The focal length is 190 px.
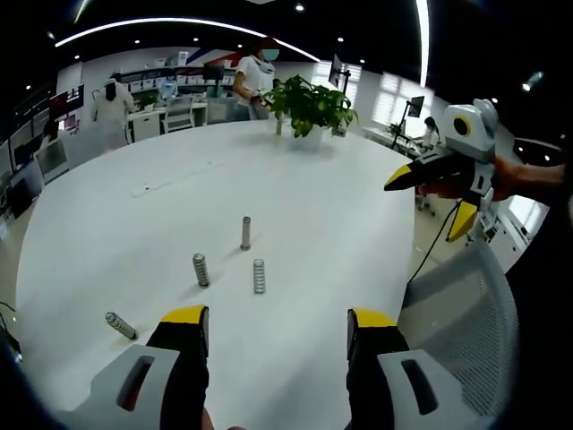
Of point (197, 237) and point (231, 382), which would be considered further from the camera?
point (197, 237)

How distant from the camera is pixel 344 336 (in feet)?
0.66

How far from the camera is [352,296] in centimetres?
25.1

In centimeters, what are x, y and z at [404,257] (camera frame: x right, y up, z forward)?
(25.9, -7.2, 33.4)

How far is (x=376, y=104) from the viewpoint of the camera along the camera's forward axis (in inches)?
158.69

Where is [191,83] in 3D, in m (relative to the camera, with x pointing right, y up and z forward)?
(-2.561, 3.964, 3.821)

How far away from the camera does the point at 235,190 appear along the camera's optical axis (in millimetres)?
433

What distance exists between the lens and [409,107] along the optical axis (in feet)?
6.46

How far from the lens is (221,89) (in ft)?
10.67

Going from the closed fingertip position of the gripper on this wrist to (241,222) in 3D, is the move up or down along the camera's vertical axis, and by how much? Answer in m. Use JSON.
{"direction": "up", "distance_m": 0.060}

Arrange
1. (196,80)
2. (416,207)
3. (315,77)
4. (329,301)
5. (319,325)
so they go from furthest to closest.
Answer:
1. (315,77)
2. (196,80)
3. (416,207)
4. (329,301)
5. (319,325)

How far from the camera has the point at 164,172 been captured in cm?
46.4

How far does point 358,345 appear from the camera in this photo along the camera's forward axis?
0.07m

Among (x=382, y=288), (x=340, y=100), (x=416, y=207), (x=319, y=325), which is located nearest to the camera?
(x=319, y=325)

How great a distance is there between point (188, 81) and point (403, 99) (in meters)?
5.95

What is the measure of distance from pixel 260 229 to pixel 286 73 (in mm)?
6757

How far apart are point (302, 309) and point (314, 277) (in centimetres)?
5.9

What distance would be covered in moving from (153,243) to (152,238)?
1.2 centimetres

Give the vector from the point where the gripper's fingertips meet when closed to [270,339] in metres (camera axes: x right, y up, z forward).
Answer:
(-0.016, -0.076, 0.075)

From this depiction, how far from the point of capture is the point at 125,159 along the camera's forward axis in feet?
1.75

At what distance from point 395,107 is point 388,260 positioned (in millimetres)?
5497

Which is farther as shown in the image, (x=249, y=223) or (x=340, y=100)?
(x=340, y=100)

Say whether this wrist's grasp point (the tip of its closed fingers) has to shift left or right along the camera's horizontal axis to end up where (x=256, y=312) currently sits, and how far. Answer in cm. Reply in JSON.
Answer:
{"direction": "left", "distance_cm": 3.5}

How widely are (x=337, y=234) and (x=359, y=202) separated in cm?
18.1

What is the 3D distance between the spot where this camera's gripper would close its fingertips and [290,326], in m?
0.11

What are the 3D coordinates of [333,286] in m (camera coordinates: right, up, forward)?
(0.077, -0.093, 0.263)

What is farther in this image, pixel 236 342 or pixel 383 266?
pixel 383 266
